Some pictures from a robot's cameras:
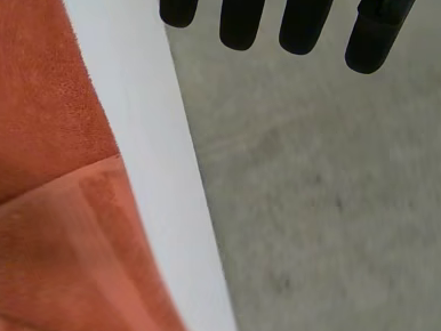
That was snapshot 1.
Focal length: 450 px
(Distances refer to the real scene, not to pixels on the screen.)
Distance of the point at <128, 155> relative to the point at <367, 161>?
29.0 cm
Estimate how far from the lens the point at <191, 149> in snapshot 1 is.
65.2 cm
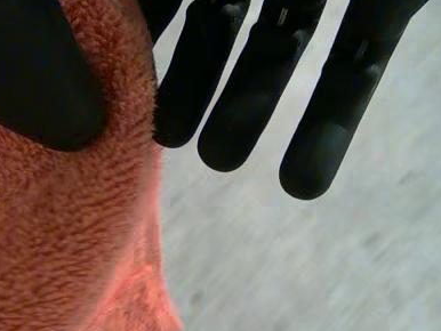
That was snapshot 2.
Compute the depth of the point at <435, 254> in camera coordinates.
65.3 cm
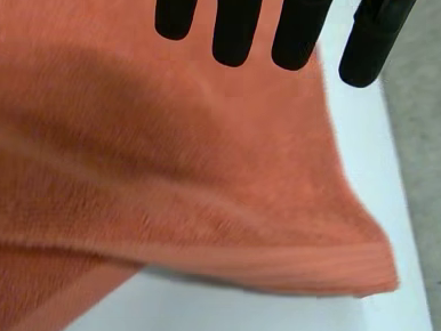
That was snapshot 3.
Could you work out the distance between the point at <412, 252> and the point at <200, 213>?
37.7 cm
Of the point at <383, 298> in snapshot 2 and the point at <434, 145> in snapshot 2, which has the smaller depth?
the point at <383, 298> in snapshot 2
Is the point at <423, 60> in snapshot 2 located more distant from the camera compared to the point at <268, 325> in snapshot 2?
yes
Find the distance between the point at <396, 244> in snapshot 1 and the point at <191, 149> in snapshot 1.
29.2 cm
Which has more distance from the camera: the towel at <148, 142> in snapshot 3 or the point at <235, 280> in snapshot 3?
the point at <235, 280> in snapshot 3
